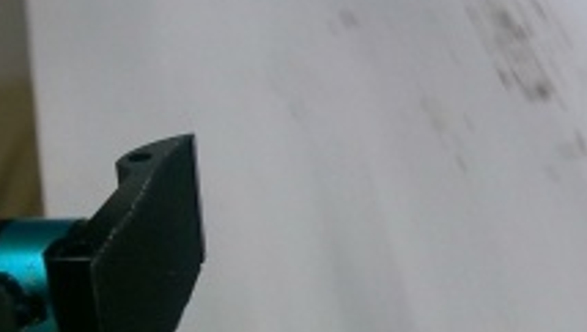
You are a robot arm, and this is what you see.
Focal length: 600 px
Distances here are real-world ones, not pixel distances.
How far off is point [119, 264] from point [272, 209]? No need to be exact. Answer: About 0.20 meters, straight-line.
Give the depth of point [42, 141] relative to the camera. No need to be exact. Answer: That's 0.30 meters.
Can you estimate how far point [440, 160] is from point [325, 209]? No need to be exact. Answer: Just about 0.06 meters.
